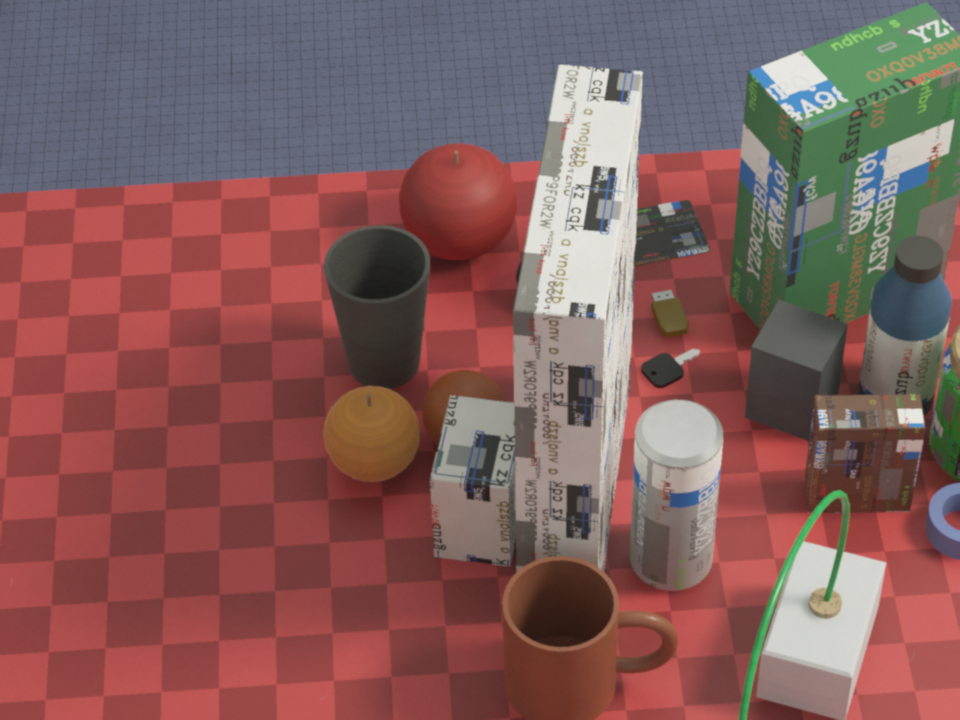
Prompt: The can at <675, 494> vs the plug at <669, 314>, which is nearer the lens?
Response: can

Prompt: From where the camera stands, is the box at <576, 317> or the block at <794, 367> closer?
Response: box

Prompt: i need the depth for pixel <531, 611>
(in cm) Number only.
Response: 152

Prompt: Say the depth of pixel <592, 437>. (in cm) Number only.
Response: 141

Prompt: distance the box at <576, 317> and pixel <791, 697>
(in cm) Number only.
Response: 31

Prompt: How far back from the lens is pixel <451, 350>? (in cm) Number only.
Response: 171

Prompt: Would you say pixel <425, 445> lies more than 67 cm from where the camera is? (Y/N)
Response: Y

